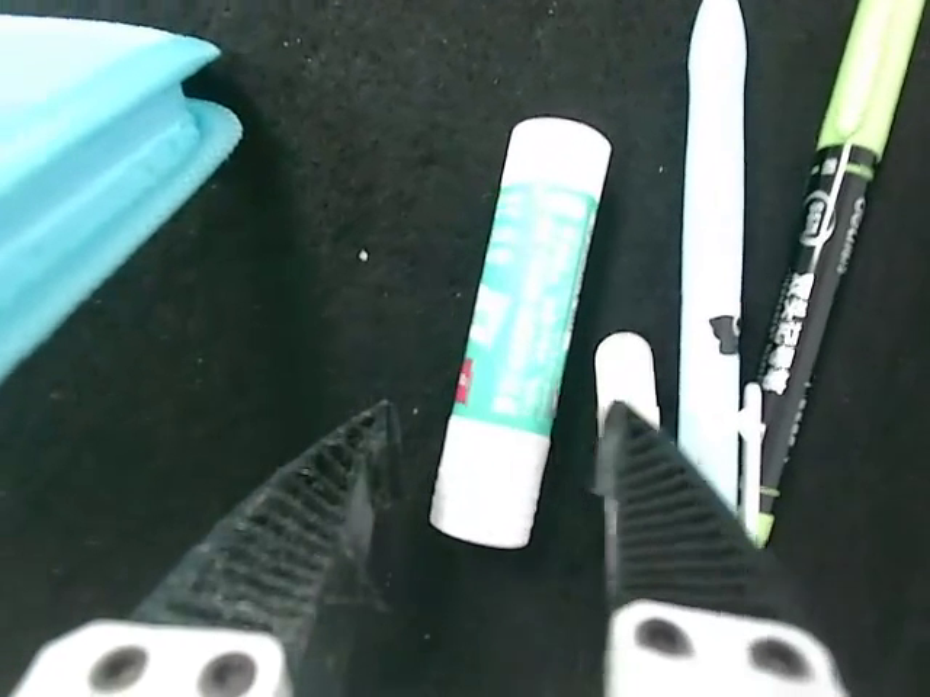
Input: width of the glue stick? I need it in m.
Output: 0.021
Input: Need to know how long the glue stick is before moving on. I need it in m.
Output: 0.088
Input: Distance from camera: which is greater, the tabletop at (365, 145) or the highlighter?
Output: tabletop
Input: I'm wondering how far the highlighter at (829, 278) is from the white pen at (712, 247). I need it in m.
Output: 0.024
